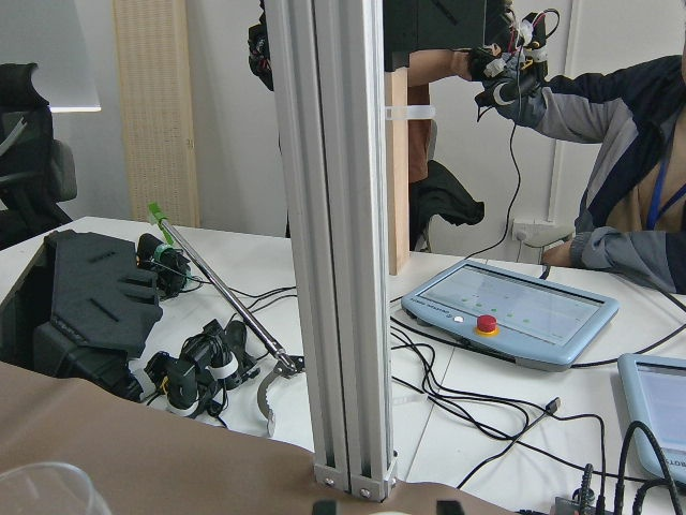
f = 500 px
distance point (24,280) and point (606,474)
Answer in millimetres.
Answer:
809 mm.
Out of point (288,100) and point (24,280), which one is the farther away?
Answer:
Point (24,280).
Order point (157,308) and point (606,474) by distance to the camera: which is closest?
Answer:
Point (606,474).
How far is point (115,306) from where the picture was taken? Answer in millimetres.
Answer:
721 mm.
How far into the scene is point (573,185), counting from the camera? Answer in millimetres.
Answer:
2092 mm.
